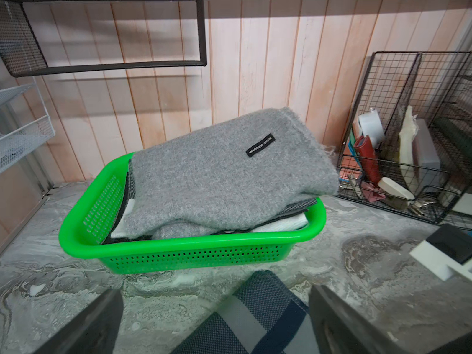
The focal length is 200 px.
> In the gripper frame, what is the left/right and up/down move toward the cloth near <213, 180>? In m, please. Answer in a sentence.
The gripper should go 0.004 m to the left and 0.050 m down.
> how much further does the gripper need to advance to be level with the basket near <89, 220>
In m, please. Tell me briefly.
0.186 m ahead.
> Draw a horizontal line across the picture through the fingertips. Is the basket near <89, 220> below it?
No.
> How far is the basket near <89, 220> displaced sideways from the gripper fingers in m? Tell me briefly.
Approximately 0.196 m to the left.
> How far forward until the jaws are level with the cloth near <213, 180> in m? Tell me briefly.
0.211 m from the fingertips.
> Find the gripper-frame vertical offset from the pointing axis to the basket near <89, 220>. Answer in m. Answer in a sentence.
Go 0.103 m down.
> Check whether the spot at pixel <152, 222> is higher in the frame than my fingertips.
Yes.
